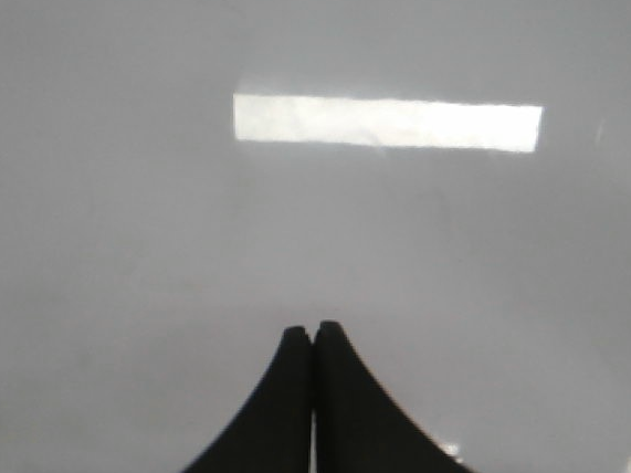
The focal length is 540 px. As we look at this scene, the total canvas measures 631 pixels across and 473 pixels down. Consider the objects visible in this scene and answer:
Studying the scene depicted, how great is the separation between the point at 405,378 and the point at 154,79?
0.158m

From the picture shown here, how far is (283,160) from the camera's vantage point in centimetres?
21.6

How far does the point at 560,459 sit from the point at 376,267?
8.8 cm

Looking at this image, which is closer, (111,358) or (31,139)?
(111,358)

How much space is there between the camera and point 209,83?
0.227 meters

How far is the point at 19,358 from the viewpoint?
0.651ft

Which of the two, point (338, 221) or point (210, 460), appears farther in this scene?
point (338, 221)

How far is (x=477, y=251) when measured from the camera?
0.668 feet

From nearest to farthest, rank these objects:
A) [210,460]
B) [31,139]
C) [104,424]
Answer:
1. [210,460]
2. [104,424]
3. [31,139]

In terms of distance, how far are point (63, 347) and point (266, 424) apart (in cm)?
14.8

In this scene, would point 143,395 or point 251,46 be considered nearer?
point 143,395

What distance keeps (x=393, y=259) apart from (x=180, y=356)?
86 millimetres

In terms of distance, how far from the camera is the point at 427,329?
0.196 m

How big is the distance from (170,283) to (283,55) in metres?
0.106

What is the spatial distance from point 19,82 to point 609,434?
266 millimetres

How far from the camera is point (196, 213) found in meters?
0.211

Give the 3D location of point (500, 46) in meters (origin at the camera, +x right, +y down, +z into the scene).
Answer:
(0.077, -0.080, 0.227)

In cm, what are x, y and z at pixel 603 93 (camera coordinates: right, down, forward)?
(11.6, -5.8, 21.9)

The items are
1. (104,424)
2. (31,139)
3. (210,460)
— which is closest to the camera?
(210,460)

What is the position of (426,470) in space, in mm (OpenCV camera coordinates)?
(13, 28, 66)

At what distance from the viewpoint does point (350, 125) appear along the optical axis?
8.64 inches

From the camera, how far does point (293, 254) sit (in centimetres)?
20.5

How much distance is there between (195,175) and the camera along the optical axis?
21.6cm
